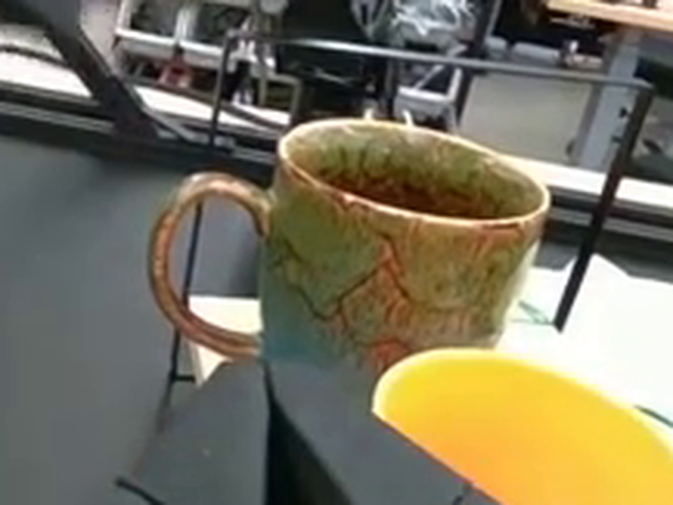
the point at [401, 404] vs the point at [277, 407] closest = point at [277, 407]
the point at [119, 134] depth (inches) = 30.1
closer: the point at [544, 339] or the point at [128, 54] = point at [544, 339]
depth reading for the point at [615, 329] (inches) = 24.6
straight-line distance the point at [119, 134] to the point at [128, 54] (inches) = 69.2
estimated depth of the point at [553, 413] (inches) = 12.4
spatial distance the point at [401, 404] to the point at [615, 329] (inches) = 14.0
